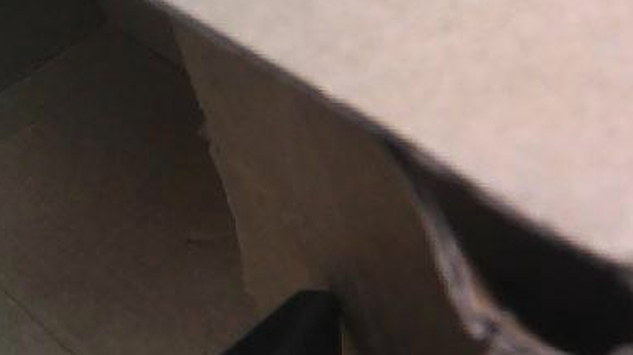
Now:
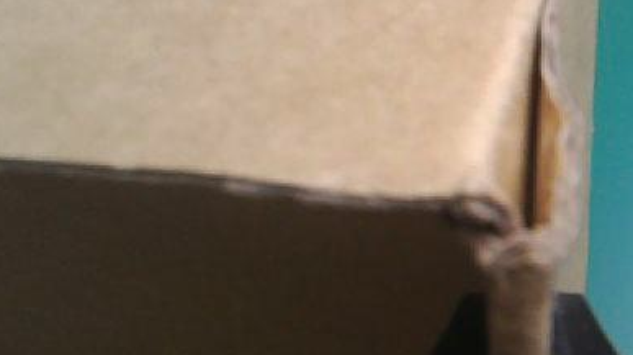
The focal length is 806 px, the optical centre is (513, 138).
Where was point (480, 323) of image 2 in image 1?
on the gripper
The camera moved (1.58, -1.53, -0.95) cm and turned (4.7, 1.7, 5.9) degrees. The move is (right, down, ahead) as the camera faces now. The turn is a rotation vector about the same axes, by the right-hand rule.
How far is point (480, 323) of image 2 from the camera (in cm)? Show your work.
In image 1: it moves with the camera, so can't triangulate
Depth ≈ 10.6 cm
